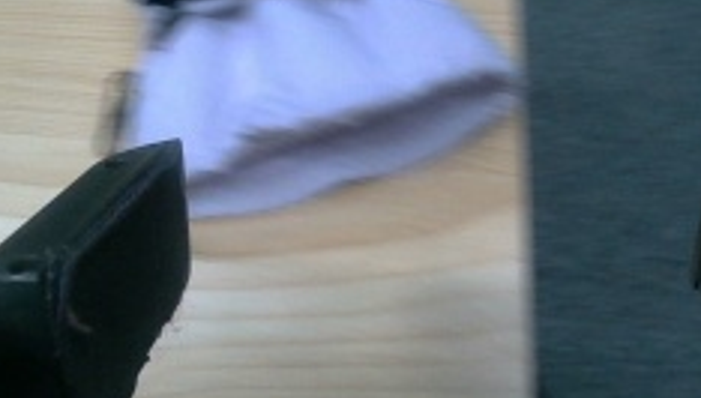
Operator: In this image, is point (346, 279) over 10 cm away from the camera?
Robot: Yep
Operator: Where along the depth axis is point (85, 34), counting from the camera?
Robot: Close to 24.8 cm.
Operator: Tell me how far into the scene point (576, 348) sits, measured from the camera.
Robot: I'd say 80.8 cm.
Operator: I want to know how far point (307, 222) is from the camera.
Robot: 19.5 cm or so.
